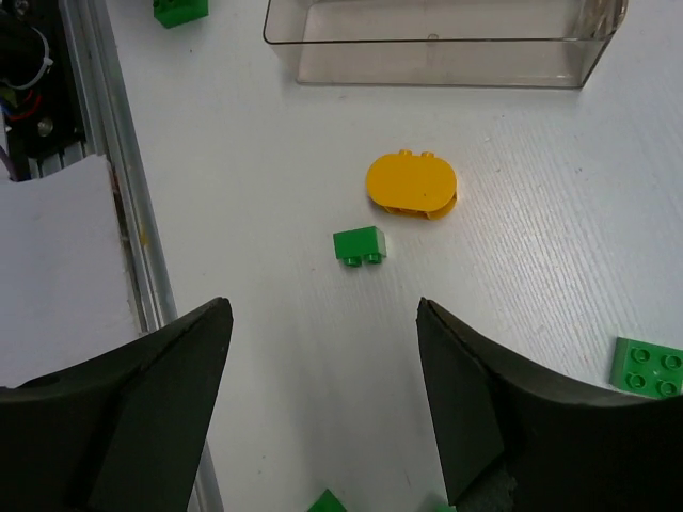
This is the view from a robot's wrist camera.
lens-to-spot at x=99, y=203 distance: 40.5 cm
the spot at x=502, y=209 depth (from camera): 30.0 cm
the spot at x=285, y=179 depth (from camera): 35.3 cm
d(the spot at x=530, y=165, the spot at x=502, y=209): 3.7 cm
